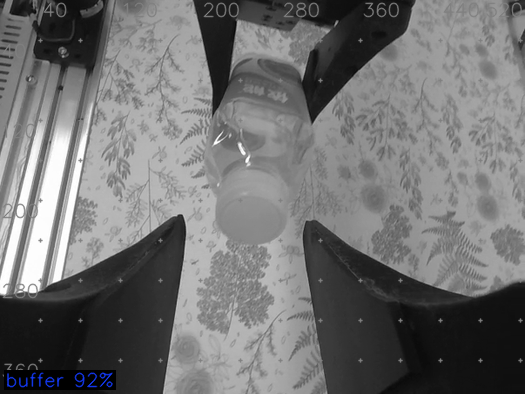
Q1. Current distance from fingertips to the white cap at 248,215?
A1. ~0.2 inches.

